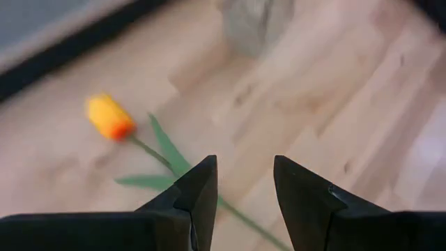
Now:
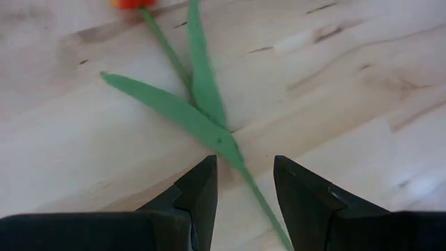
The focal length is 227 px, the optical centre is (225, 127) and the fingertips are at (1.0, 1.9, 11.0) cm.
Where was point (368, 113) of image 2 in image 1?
[295, 131]
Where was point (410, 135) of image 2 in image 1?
[332, 133]
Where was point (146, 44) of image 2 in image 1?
[136, 152]
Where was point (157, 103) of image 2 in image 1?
[153, 183]
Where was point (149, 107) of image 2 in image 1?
[147, 187]
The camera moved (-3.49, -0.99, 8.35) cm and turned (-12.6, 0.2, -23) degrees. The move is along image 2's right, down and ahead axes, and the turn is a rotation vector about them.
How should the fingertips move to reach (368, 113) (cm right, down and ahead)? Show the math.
Same point in image 1: (295, 131)
Lens distortion: small
Corrected for the turn = (295, 131) rotated by (12.6, -0.2, 23) degrees = (297, 109)
Shift in x = 297 - 368 = -71 px
Pixels from centre = 297 - 225 = 72 px
Depth = (focal length × move right - pixels from centre × move ahead) / shift = (227 × (-3.49) - 72 × 8.35) / (-71) = (-792.23 - 601.2) / (-71) = -1393.43 / (-71) = 19.6 cm
Right of the camera ≈ 12.6 cm
Down from the camera ≈ -1.2 cm
From the fingertips = (right, down, depth) - fingertips = (12.6, -1.2, 19.6) - (1.0, 1.9, 11.0) = (11.6, -3.1, 8.6) cm
Between the fingers? no
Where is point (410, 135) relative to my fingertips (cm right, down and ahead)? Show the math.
Same point in image 1: (332, 133)
Lens distortion: small
Corrected for the turn = (332, 133) rotated by (12.6, -0.2, 23) degrees = (330, 125)
Shift in x = 330 - 410 = -80 px
Pixels from centre = 330 - 225 = 105 px
Depth = (focal length × move right - pixels from centre × move ahead) / shift = (227 × (-3.49) - 105 × 8.35) / (-80) = (-792.23 - 876.75) / (-80) = -1668.98 / (-80) = 20.9 cm
Right of the camera ≈ 17.3 cm
Down from the camera ≈ 0.7 cm
From the fingertips = (right, down, depth) - fingertips = (17.3, 0.7, 20.9) - (1.0, 1.9, 11.0) = (16.3, -1.2, 9.9) cm
Between the fingers? no
